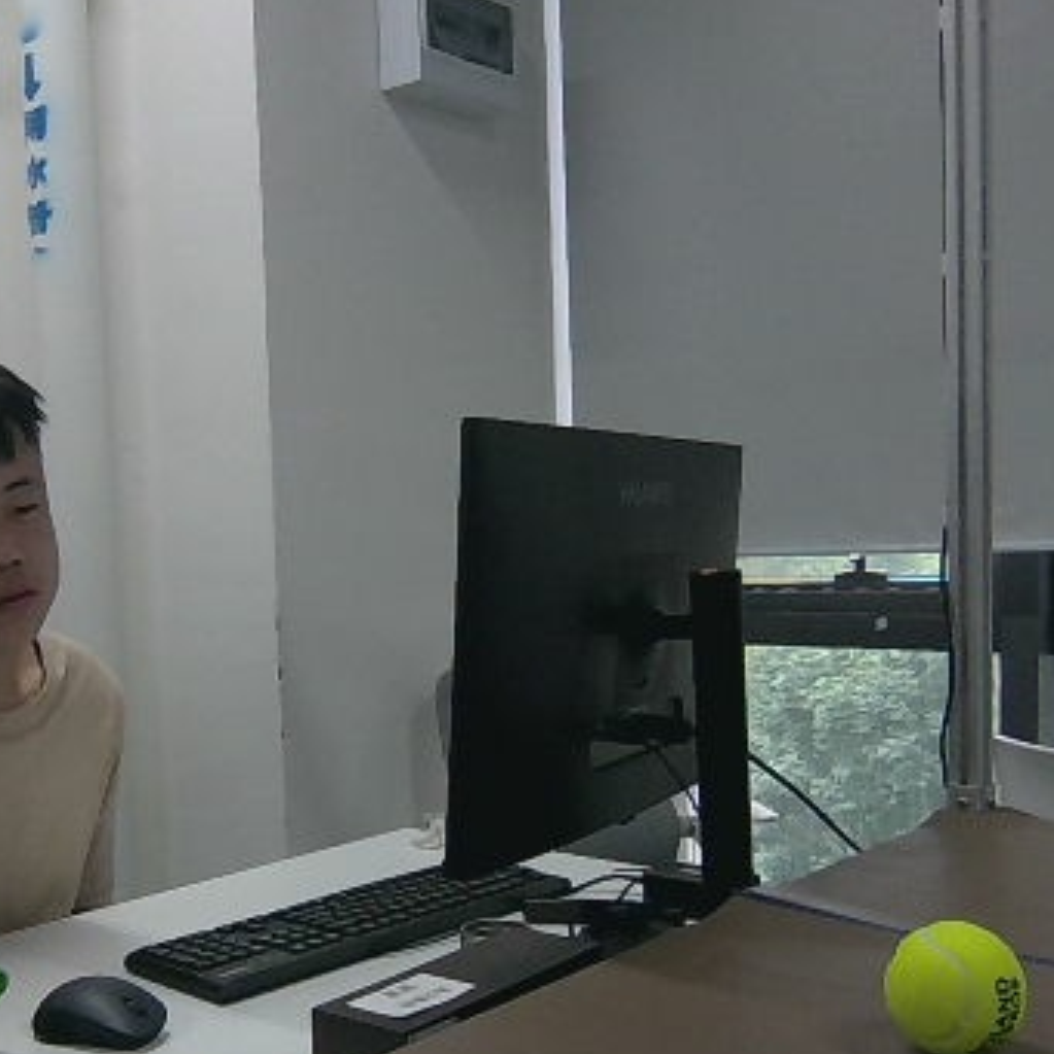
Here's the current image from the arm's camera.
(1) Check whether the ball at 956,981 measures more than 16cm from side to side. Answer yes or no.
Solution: No.
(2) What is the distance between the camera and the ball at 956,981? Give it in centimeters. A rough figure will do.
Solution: 71cm.
